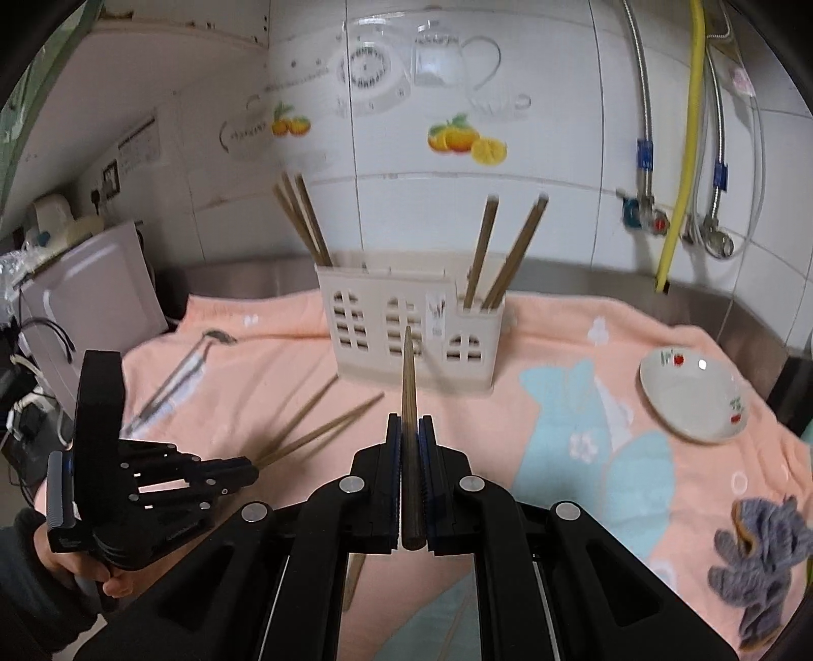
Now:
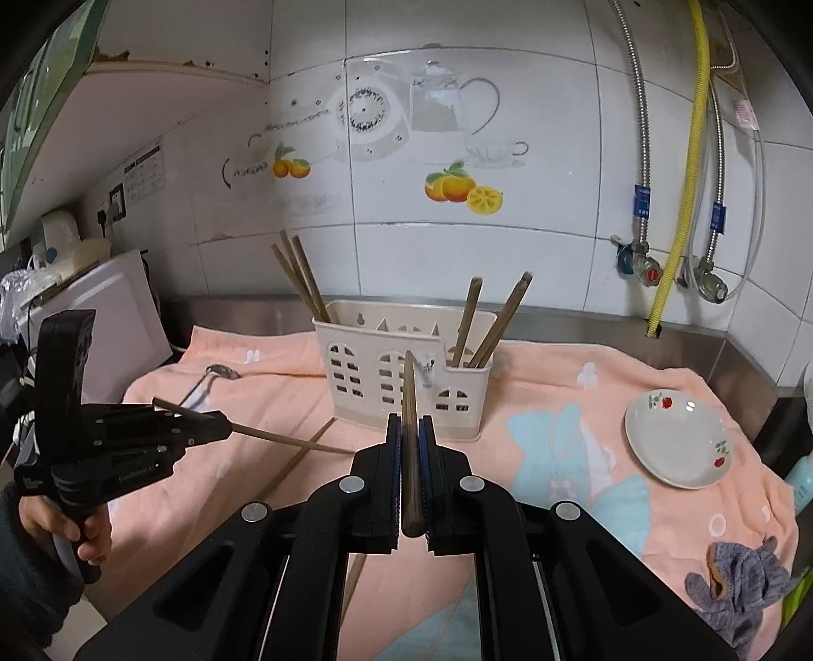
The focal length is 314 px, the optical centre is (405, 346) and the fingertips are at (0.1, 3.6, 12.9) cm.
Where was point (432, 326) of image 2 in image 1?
[441, 271]
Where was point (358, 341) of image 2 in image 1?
[363, 287]
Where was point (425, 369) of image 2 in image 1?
[435, 312]
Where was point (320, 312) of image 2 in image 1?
[322, 257]
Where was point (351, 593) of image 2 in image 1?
[355, 584]
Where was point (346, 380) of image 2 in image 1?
[350, 331]
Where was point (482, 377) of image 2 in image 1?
[495, 322]
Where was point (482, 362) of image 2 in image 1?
[495, 303]
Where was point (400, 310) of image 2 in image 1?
[406, 257]
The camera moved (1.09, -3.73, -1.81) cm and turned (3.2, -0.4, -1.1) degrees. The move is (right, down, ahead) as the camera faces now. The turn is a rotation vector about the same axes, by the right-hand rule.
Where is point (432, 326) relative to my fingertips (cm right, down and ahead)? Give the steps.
In image 1: (441, 271)
Lens distortion: small
Without the rotation = (441, 271) rotated by (-3.2, 0.4, 1.1) degrees = (444, 290)
Parallax in y = 290 - 326 = -36 px
Pixels from centre = 290 - 346 = -56 px
Depth = (focal length × move down - pixels from centre × move ahead) / parallax = (314 × (-3.73) - (-56) × (-1.81)) / (-36) = (-1171.22 - 101.36) / (-36) = -1272.58 / (-36) = 35.3 cm
Right of the camera = (x - centre x) × depth / focal length = (432 - 405) × 35.3 / 314 = 3.0 cm
Down from the camera = (y - centre y) × depth / focal length = (326 - 346) × 35.3 / 314 = -2.2 cm
From the fingertips = (right, down, depth) - fingertips = (3.0, -2.2, 35.3) - (0.1, 3.6, 12.9) = (2.9, -5.8, 22.4) cm
Would the fingertips close on that exact spot? no
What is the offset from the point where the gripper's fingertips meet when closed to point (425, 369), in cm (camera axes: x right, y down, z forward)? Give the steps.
In image 1: (435, 312)
Lens distortion: small
Without the rotation = (435, 312) rotated by (-3.2, 0.4, 1.1) degrees = (438, 330)
Parallax in y = 330 - 369 = -39 px
Pixels from centre = 330 - 346 = -16 px
Depth = (focal length × move down - pixels from centre × move ahead) / parallax = (314 × (-3.73) - (-16) × (-1.81)) / (-39) = (-1171.22 - 28.96) / (-39) = -1200.18 / (-39) = 30.8 cm
Right of the camera = (x - centre x) × depth / focal length = (425 - 405) × 30.8 / 314 = 2.0 cm
Down from the camera = (y - centre y) × depth / focal length = (369 - 346) × 30.8 / 314 = 2.3 cm
From the fingertips = (right, down, depth) - fingertips = (2.0, 2.3, 30.8) - (0.1, 3.6, 12.9) = (1.9, -1.3, 17.9) cm
Would the fingertips close on that exact spot? no
